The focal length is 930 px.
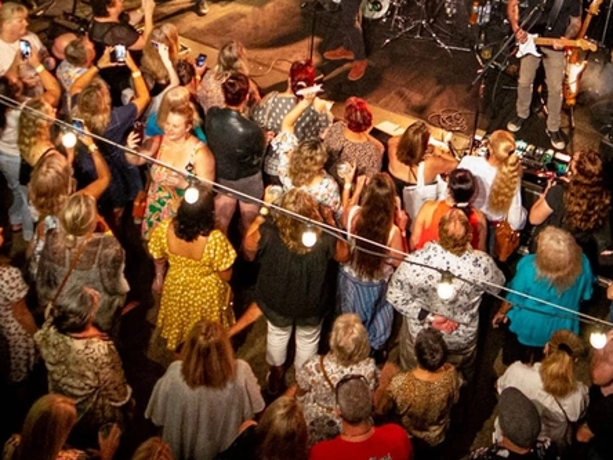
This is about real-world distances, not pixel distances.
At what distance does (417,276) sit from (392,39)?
17.2 ft

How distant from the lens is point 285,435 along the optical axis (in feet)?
12.3

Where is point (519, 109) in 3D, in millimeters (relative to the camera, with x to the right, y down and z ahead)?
(1848, -1049, 8035)

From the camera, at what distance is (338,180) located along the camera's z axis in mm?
5420

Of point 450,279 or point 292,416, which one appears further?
point 450,279

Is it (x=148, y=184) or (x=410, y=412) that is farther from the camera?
(x=148, y=184)

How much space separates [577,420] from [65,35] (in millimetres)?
4036

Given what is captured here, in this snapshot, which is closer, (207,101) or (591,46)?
(207,101)

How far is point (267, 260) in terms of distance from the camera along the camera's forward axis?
4.87m

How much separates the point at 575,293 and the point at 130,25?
3.65 m

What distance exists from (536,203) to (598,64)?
3.76m

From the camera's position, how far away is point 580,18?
829 centimetres

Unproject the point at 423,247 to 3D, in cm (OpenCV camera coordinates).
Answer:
(59, 9, 474)

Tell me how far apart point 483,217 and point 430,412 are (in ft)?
4.77

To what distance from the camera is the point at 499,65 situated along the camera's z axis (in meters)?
8.12

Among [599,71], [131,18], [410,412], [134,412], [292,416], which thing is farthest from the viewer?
[599,71]

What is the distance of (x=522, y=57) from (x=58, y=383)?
506 cm

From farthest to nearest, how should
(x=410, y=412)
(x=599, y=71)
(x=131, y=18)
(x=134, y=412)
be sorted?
(x=599, y=71)
(x=131, y=18)
(x=134, y=412)
(x=410, y=412)

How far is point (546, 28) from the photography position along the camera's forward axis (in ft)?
27.0

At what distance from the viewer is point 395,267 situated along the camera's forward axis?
494 cm

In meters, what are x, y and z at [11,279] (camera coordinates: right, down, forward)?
(-1.41, 0.23, 4.42)

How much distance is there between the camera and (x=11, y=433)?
5142 mm

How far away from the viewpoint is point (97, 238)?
4.55m
